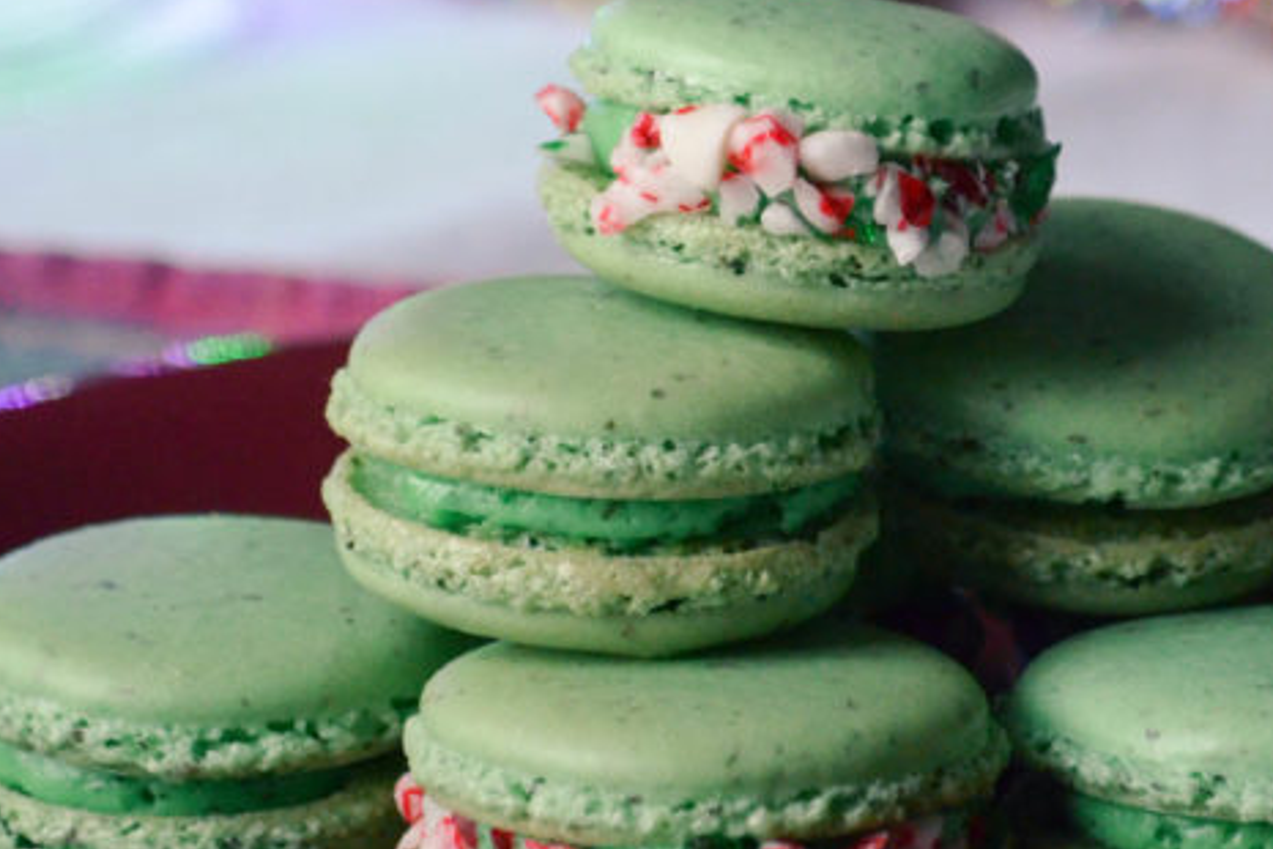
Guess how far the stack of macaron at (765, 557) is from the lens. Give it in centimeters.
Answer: 40.1
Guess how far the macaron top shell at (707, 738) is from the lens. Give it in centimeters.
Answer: 37.9
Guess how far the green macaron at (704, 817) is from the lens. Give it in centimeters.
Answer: 37.6
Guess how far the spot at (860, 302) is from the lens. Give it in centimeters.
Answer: 40.9
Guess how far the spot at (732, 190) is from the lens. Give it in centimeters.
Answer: 41.0
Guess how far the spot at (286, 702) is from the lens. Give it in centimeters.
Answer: 40.3
